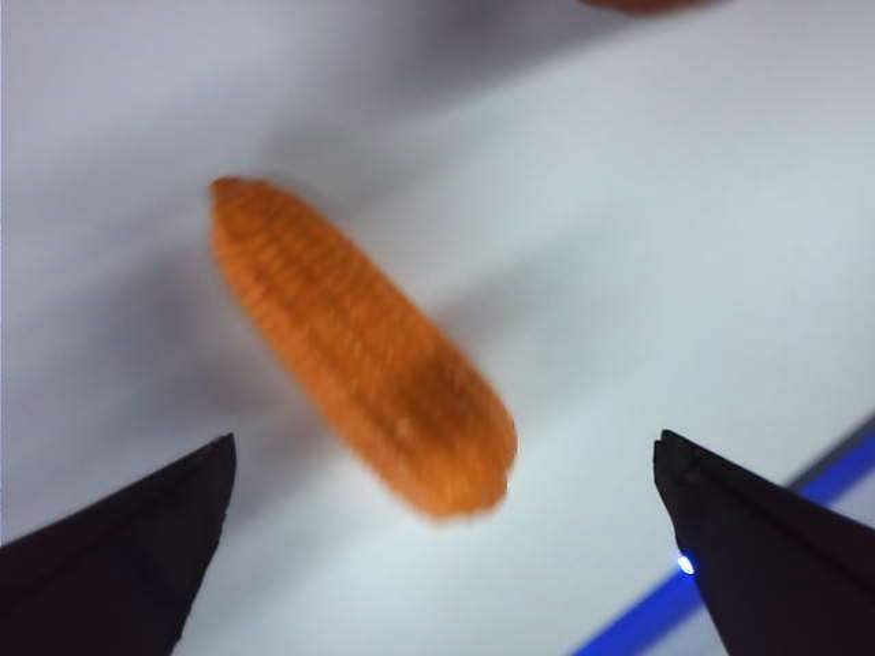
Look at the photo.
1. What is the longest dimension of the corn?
0.133 m
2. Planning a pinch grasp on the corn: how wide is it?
0.043 m
